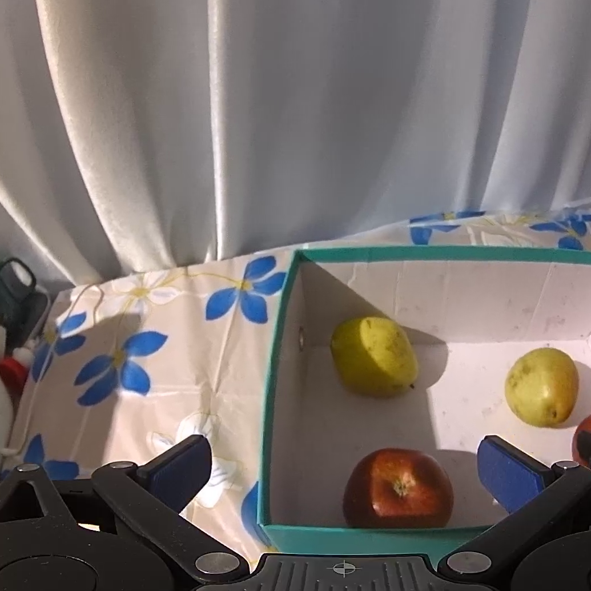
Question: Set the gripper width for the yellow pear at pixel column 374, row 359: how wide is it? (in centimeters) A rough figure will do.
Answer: 6 cm

